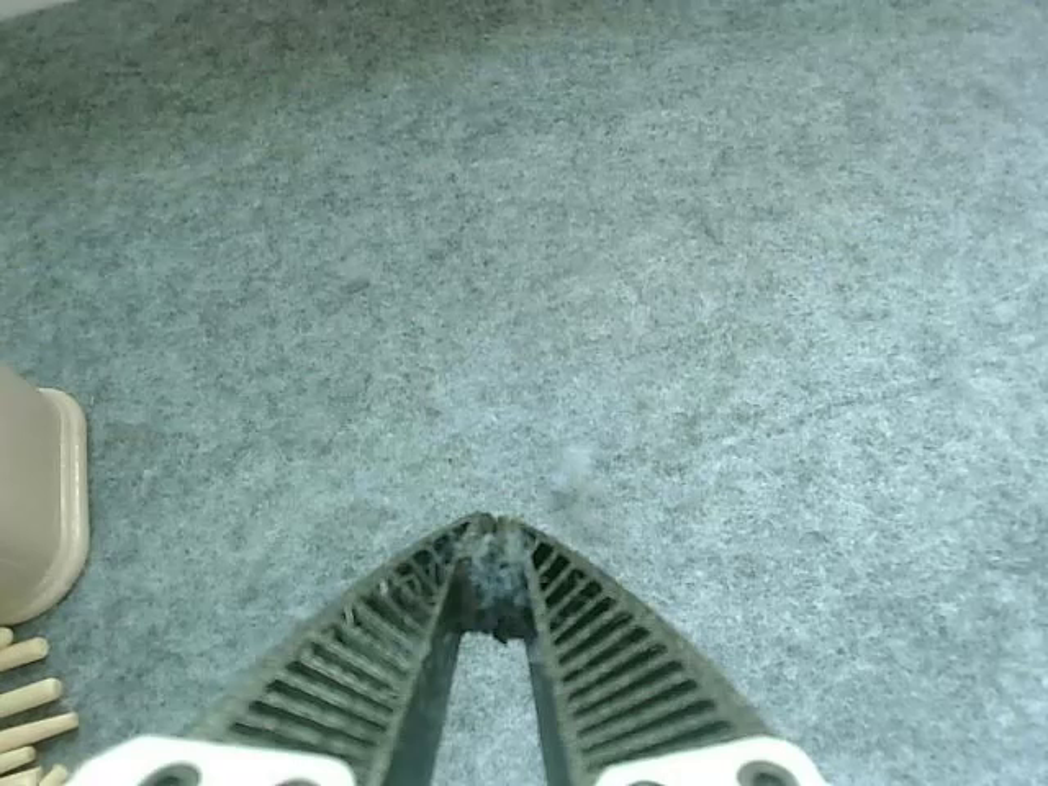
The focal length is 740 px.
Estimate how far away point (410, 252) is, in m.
0.25
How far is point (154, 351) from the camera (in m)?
0.24
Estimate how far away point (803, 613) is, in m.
0.19
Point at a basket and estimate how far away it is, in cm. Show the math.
Pixel: (35, 492)
Opposite edges: (45, 388), (45, 611)
Size in pixels = 611 - 388 = 223 px
Actual size ~ 6.5 cm
Distance from the camera = focal length * actual size / size in pixels = 740 * 6.5 / 223 = 21.6 cm
